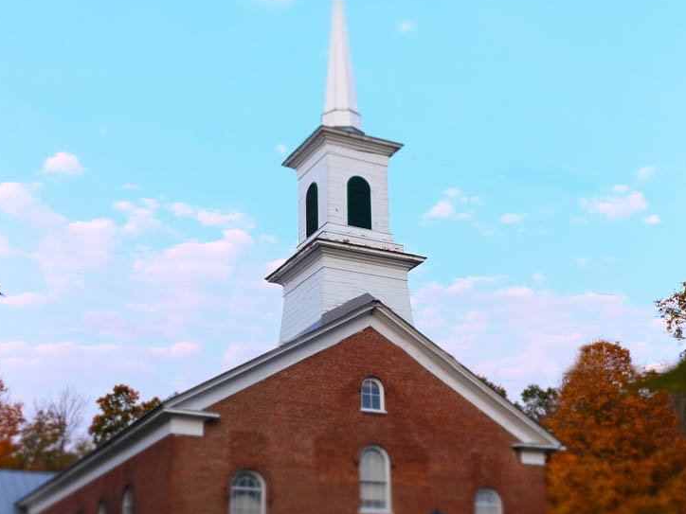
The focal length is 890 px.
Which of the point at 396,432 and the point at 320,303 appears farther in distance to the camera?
the point at 320,303

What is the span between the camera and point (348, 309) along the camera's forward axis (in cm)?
2269

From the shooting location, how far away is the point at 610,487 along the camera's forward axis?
690cm

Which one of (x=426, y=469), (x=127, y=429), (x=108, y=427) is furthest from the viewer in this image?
(x=108, y=427)

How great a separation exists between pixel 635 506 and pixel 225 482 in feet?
27.3

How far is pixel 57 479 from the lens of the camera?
527 inches

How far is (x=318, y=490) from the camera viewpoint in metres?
12.9

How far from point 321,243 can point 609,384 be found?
1773 cm

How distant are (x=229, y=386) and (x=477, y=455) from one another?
5336 millimetres

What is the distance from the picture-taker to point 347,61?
3003 centimetres

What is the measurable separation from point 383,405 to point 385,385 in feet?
1.62

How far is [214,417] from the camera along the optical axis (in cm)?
1490

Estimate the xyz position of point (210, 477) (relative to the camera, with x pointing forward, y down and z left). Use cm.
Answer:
(1361, 338, 202)

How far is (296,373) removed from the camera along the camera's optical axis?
1606cm

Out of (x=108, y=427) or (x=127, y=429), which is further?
(x=108, y=427)

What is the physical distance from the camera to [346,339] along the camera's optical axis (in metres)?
16.4

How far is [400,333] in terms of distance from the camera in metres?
16.5

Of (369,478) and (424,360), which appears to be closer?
(369,478)

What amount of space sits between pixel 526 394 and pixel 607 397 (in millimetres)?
4321

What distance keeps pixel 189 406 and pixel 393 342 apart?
3.95 meters

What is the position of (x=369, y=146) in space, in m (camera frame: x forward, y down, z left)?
(27.78, -3.46, -0.82)

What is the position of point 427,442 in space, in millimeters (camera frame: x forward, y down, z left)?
(13578, 2854, -1305)

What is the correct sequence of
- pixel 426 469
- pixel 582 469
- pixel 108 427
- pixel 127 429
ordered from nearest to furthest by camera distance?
pixel 582 469, pixel 426 469, pixel 127 429, pixel 108 427
